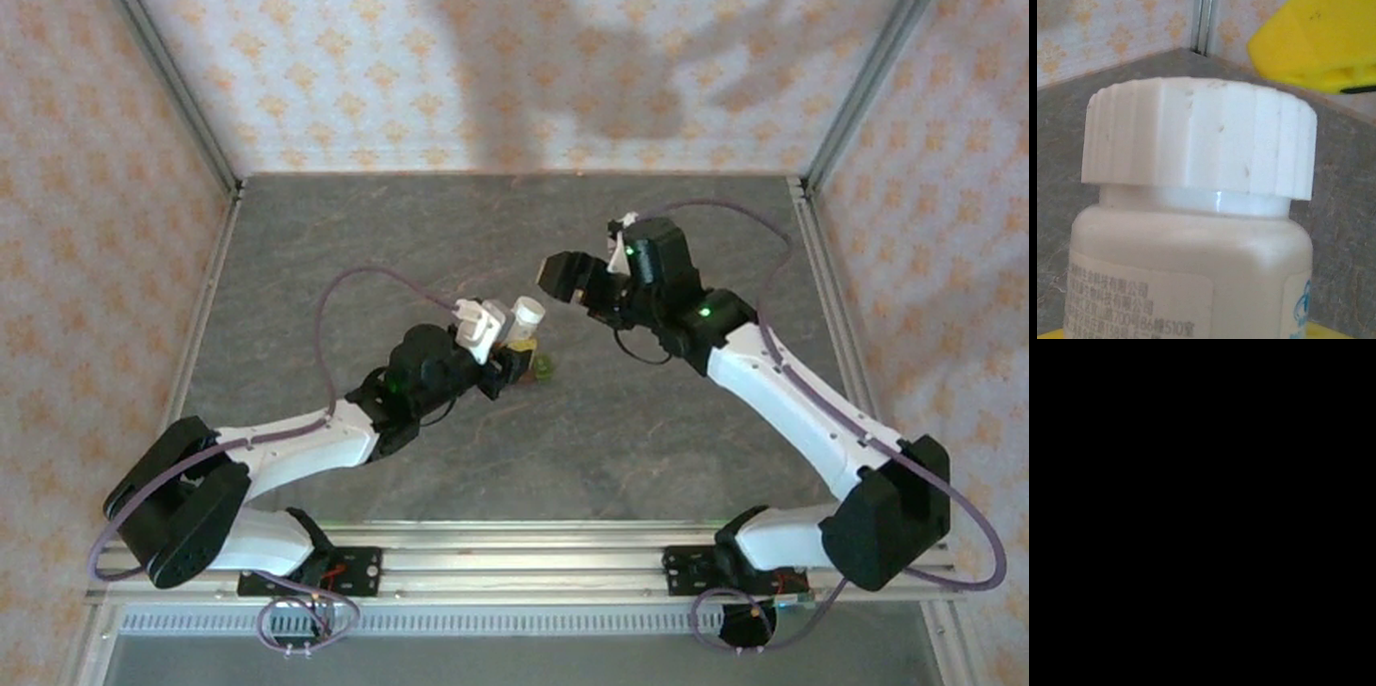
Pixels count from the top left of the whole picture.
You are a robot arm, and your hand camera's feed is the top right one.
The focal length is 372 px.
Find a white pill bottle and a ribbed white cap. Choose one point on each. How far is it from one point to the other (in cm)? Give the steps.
White pill bottle: pixel (1190, 286), depth ~ 5.1 cm
Ribbed white cap: pixel (1197, 139), depth ~ 5.2 cm
Gap across the image ~ 2.0 cm
Depth gap = 5.2 - 5.1 = 0.1 cm
Straight-line distance = sqrt(gap across the image**2 + depth gap**2) = sqrt(2.0**2 + 0.1**2) = 2.0 cm
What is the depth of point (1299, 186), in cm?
6.0
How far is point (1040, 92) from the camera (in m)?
0.561
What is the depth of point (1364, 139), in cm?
52.0
